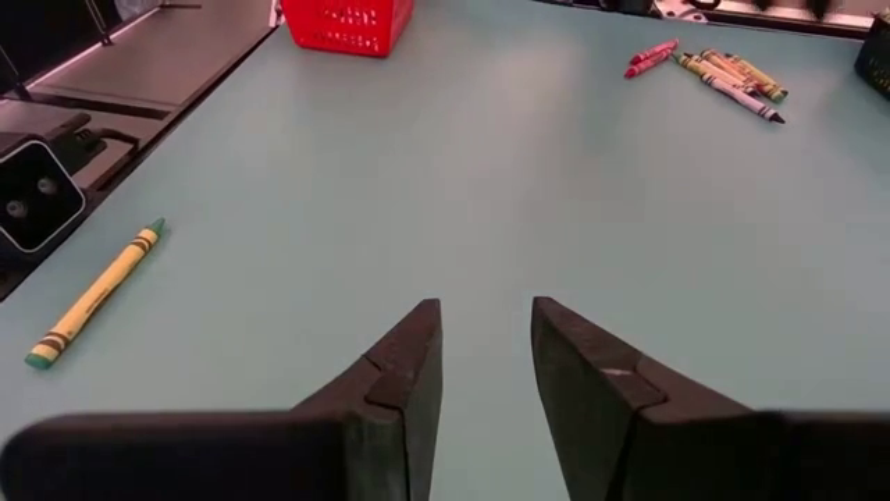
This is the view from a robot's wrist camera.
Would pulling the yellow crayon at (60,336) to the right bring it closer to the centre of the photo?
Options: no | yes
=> yes
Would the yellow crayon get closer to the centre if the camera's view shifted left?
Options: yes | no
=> yes
